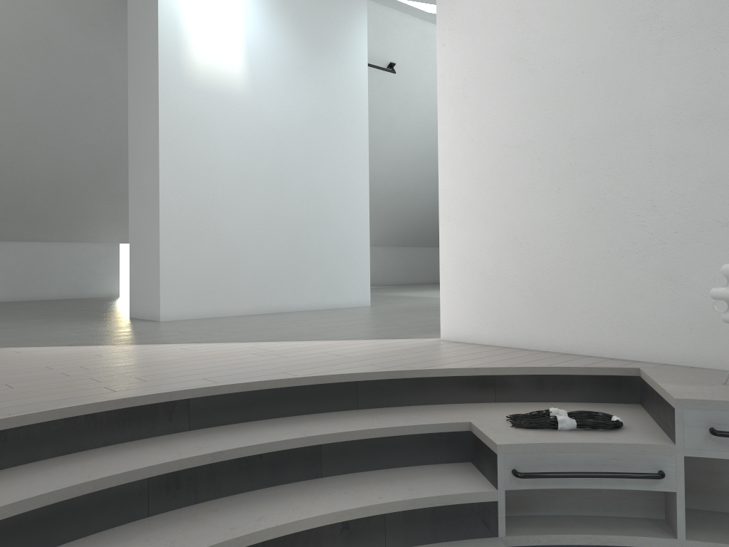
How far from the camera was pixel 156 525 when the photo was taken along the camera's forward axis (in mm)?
2094

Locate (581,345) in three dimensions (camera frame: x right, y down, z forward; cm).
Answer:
(119, 50, 346)

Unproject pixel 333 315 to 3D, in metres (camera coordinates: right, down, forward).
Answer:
(-0.31, 0.61, 6.24)

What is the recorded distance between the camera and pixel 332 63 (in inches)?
286

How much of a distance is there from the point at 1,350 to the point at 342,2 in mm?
5370

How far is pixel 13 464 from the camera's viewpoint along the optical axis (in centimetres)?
217

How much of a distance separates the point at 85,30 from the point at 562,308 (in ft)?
21.1

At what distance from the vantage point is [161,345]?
161 inches

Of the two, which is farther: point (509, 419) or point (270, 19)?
point (270, 19)

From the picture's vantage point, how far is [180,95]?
19.7 ft

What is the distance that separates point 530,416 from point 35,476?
1908 mm

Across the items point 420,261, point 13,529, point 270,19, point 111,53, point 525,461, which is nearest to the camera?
point 13,529

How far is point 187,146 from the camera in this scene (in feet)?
19.8

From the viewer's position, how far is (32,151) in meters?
8.37

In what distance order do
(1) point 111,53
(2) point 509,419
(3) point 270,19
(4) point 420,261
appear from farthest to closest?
(4) point 420,261 → (1) point 111,53 → (3) point 270,19 → (2) point 509,419

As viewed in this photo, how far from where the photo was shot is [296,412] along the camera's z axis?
2.86 m

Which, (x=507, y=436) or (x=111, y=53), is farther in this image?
(x=111, y=53)

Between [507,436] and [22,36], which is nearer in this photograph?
[507,436]

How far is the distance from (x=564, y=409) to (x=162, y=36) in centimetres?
492

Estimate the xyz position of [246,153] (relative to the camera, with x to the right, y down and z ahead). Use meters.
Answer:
(-1.21, -1.04, 6.48)

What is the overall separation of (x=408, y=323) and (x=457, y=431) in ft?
8.87

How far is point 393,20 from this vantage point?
30.1 ft

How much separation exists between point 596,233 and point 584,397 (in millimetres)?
891
